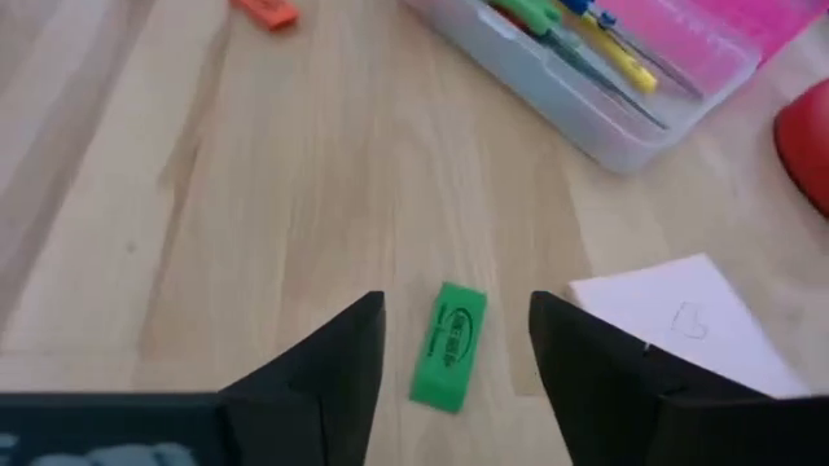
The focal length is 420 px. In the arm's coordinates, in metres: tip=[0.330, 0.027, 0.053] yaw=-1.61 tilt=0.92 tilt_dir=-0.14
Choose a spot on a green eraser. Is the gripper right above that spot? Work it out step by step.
Green eraser: at (448, 346)
Where the gripper would land: (425, 364)
Offset right in the picture ~ 0.010 m
Offset up in the picture ~ 0.007 m
Picture right, in the arm's axes = (cos(yaw), sin(yaw)) = (cos(-1.61), sin(-1.61)) = (-0.039, -0.999)
Picture up, in the arm's axes = (-sin(yaw), cos(yaw)) = (0.999, -0.039)
Move = offset right * picture right + offset up * picture up = 0.010 * (-0.039, -0.999) + 0.007 * (0.999, -0.039) = (0.007, -0.010) m
Target = tip + move = (0.330, 0.027) + (0.007, -0.010) = (0.337, 0.017) m
Distance to move = sqrt(0.007**2 + (-0.010)**2) = 0.012 m
Lined up (within 0.02 m)? 0.012 < 0.02, so yes
